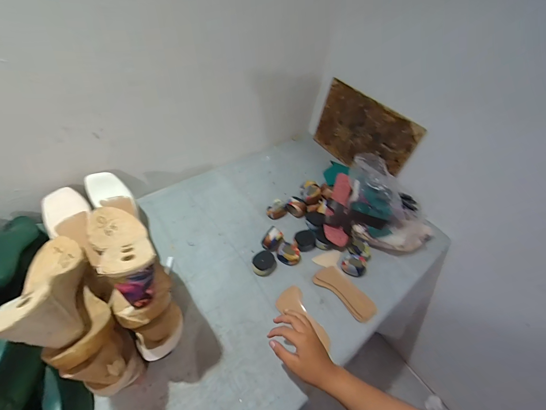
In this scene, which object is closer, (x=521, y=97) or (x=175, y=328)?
(x=521, y=97)

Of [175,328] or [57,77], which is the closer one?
[175,328]

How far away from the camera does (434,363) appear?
3.323 ft

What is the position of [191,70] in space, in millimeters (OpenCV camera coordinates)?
(-196, -325, 624)

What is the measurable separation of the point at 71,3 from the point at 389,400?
0.884m

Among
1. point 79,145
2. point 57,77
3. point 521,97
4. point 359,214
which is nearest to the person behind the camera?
point 521,97

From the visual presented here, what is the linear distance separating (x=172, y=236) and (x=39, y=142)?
1.161ft

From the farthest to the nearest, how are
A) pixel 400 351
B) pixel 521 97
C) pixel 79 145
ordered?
pixel 400 351 > pixel 79 145 > pixel 521 97

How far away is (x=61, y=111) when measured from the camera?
0.551 meters

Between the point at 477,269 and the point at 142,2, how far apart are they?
1.022 m

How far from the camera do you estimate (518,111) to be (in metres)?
0.309

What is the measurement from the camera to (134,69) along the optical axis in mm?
590

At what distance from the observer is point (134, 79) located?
59.9cm

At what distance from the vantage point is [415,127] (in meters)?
0.730

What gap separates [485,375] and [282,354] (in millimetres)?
871

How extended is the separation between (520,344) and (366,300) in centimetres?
50.0

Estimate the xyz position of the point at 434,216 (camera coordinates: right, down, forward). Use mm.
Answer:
(468, 33, 749)

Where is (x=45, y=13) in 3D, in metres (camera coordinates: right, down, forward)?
(-0.418, -0.352, 0.474)

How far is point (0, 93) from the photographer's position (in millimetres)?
470

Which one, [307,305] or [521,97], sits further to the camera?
[307,305]

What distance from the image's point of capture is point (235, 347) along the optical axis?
1.831 feet

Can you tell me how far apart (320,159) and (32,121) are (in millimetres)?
807

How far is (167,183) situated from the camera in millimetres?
808
